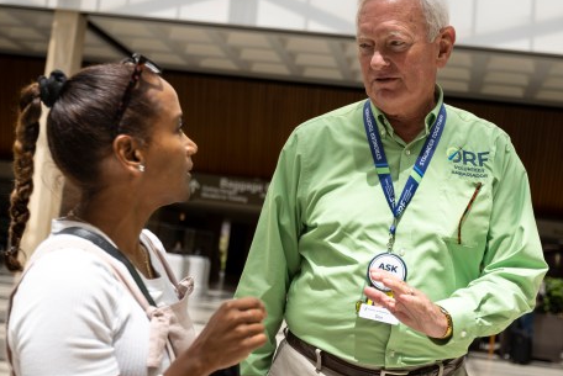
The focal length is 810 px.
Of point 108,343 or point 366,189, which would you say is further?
point 366,189

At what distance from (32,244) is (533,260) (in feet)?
48.9

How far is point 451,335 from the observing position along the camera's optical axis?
2.29 m

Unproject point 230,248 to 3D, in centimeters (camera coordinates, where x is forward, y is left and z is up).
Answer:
(4317, 273, -323)

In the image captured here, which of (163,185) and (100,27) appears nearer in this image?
(163,185)

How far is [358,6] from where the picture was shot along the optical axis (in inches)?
107

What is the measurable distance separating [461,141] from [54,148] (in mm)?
1390

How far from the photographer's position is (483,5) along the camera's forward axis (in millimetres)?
15123

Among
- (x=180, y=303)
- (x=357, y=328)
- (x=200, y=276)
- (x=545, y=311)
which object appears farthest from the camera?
(x=200, y=276)

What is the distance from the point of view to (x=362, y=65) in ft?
8.68

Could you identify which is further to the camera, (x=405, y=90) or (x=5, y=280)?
(x=5, y=280)

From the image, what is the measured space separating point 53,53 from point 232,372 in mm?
16447

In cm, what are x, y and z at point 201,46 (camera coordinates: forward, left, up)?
(2185, 214, 382)

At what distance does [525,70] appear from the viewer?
20366 mm

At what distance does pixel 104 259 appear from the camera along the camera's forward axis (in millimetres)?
1627

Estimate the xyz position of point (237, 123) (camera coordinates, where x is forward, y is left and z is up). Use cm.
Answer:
(2805, 151, 222)

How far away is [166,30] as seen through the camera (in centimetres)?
1991

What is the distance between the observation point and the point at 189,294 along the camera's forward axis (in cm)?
196

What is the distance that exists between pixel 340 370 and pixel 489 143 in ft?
2.90

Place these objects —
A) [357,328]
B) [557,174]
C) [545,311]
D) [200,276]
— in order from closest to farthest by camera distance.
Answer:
[357,328] → [545,311] → [200,276] → [557,174]

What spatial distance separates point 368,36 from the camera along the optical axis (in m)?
2.60

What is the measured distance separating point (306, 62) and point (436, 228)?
20460 millimetres

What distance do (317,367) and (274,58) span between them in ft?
67.5
